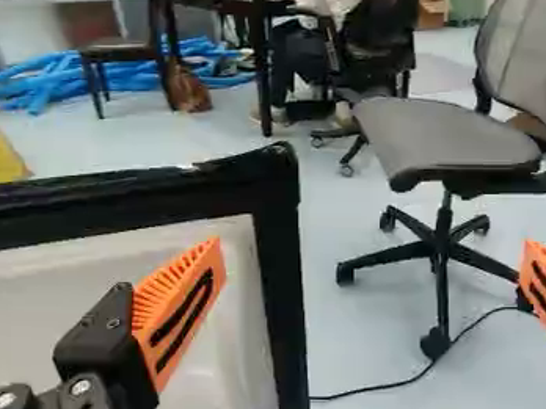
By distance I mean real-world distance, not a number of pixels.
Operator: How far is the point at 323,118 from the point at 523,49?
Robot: 173 cm or so.
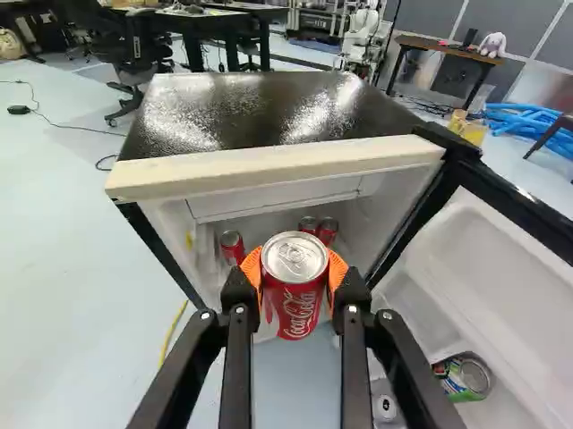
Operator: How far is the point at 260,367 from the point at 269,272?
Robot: 79 cm or so.
